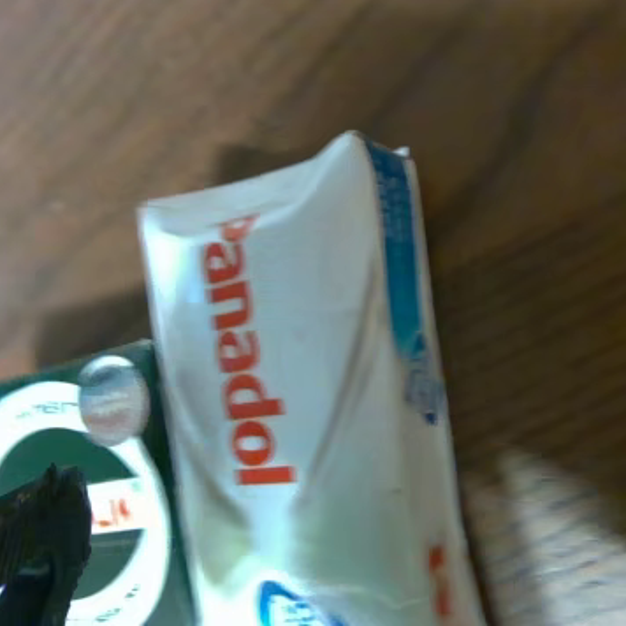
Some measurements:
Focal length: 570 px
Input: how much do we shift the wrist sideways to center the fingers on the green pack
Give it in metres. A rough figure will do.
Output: left: 0.07
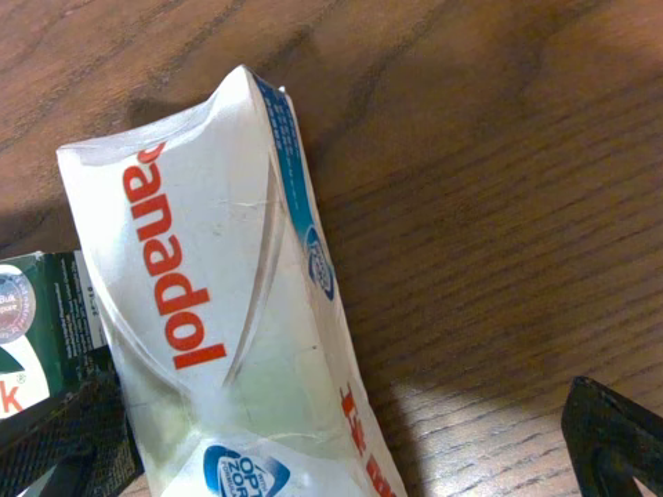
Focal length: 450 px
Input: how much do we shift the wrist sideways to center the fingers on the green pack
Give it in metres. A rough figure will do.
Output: left: 0.08
